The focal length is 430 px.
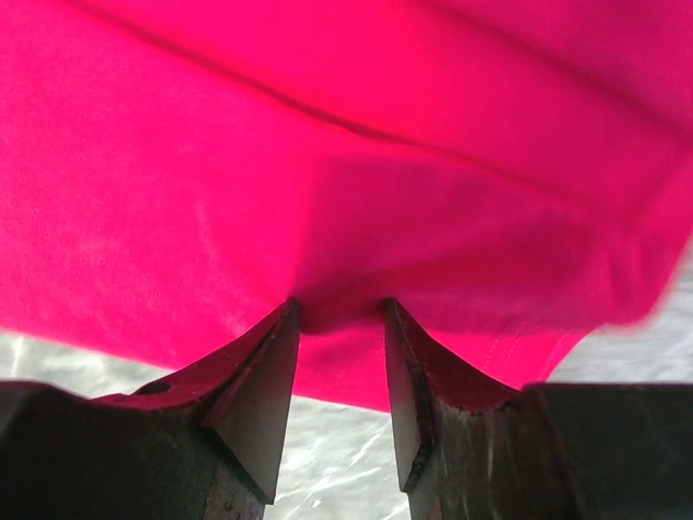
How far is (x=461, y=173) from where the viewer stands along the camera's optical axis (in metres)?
0.124

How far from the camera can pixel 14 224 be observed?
5.33 inches

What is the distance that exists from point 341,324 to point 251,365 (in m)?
0.068

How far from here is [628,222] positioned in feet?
0.433

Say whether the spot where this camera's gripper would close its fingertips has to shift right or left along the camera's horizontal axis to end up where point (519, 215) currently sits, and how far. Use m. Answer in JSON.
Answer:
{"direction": "right", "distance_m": 0.056}

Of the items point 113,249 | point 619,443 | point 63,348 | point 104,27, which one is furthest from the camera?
point 63,348

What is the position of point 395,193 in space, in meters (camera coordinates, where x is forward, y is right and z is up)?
(0.127, 0.012, 0.019)

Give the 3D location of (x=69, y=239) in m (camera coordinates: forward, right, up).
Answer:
(0.140, -0.095, 0.006)

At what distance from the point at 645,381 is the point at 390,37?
167 millimetres

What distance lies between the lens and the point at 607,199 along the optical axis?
0.422 ft

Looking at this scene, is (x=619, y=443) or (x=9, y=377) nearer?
(x=619, y=443)

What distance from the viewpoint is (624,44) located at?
4.11 inches

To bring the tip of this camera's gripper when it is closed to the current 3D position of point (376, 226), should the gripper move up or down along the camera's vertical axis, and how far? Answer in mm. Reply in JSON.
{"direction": "up", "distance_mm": 28}

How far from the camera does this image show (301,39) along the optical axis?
10.4 cm

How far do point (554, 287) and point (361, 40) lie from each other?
0.100 m

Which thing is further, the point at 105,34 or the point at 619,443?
the point at 105,34

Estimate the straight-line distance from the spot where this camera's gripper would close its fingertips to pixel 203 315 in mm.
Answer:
52

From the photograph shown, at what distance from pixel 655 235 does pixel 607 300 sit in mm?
27

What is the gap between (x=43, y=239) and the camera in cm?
13.9

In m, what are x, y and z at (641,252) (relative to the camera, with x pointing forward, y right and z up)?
(0.137, 0.093, 0.002)

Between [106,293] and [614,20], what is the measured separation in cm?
17.3

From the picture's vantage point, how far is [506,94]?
0.370 feet

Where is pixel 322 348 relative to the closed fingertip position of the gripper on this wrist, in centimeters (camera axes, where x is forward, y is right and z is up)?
(1.2, -0.7, -1.6)

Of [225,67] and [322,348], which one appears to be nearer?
[225,67]

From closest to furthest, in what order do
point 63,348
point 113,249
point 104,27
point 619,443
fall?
1. point 619,443
2. point 104,27
3. point 113,249
4. point 63,348

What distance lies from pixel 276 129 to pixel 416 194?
1.75 inches

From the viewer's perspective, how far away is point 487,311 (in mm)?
147
